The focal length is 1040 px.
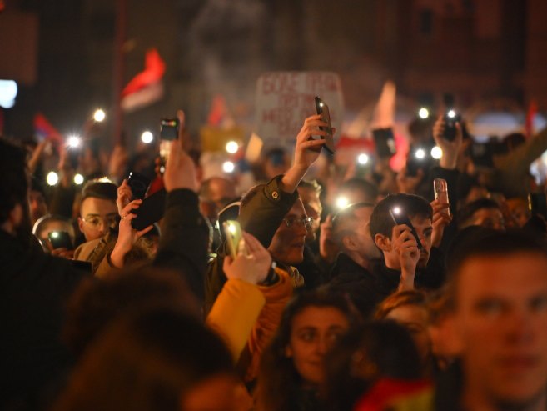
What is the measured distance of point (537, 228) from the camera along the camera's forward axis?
6816mm

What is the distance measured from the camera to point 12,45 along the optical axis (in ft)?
33.9

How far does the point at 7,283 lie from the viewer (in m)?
3.40

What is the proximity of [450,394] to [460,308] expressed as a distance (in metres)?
0.22

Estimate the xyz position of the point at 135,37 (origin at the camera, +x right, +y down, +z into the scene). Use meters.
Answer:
(-6.20, -7.55, 46.47)

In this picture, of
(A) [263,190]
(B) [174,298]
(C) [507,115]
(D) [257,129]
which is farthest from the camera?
(C) [507,115]

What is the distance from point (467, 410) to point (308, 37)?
136 feet

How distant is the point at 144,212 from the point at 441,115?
3.53 m

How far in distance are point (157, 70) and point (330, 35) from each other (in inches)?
845

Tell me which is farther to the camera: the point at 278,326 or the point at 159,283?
the point at 278,326

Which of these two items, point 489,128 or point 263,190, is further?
point 489,128

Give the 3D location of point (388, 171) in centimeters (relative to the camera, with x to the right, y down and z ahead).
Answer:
(115, -34, 1041)

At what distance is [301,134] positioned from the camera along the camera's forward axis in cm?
552

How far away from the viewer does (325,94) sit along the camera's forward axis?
9875 mm

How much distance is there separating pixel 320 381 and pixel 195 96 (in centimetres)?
4369

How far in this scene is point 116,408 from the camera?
224 cm

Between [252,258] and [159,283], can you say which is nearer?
[159,283]

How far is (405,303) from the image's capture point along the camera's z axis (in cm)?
420

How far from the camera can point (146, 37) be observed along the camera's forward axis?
46877mm

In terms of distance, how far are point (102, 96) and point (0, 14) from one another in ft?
116

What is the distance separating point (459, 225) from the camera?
7578 millimetres

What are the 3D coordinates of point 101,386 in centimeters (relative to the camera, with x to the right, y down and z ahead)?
(-38, 40, 227)

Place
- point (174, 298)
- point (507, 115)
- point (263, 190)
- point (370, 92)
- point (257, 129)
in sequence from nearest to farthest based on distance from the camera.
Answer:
1. point (174, 298)
2. point (263, 190)
3. point (257, 129)
4. point (507, 115)
5. point (370, 92)
